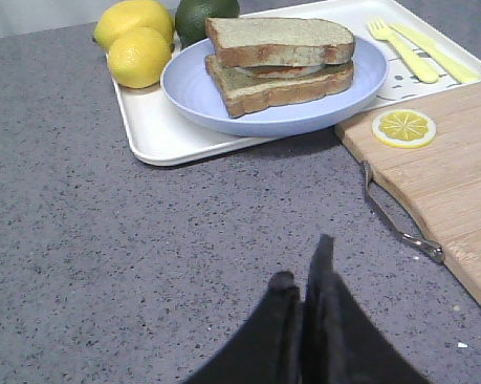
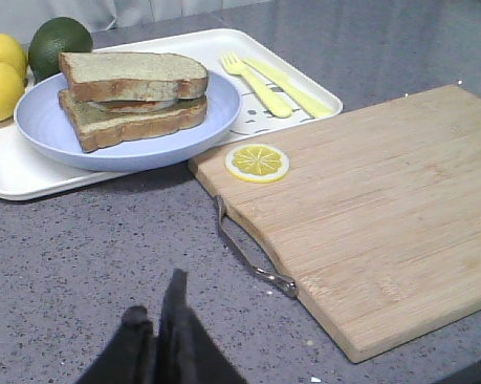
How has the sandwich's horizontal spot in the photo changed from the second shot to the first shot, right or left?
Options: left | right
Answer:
right
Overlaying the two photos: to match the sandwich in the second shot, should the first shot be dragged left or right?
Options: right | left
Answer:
left
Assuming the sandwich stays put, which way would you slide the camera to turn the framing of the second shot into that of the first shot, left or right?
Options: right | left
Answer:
left
